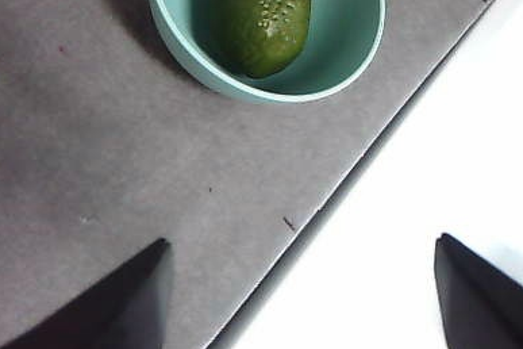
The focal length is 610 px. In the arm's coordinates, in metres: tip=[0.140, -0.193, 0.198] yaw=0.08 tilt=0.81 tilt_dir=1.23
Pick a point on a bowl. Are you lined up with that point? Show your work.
Bowl: at (347, 7)
Spot straight below the gripper: (150, 304)
Gap right in the image ~ 0.083 m
Gap up in the image ~ 0.151 m
Image right, in the arm's axes = (cos(yaw), sin(yaw)) = (cos(0.08), sin(0.08)) = (0.997, 0.080)
Image up, in the arm's axes = (-sin(yaw), cos(yaw)) = (-0.080, 0.997)
Move = gap right * image right + gap up * image up = 0.083 * (0.997, 0.080) + 0.151 * (-0.080, 0.997) = (0.071, 0.157) m
Target = tip + move = (0.140, -0.193) + (0.071, 0.157) = (0.211, -0.036) m
Distance to move = sqrt(0.071**2 + 0.157**2) = 0.172 m
Lined up (within 0.02 m)? 0.172 >= 0.02, so no
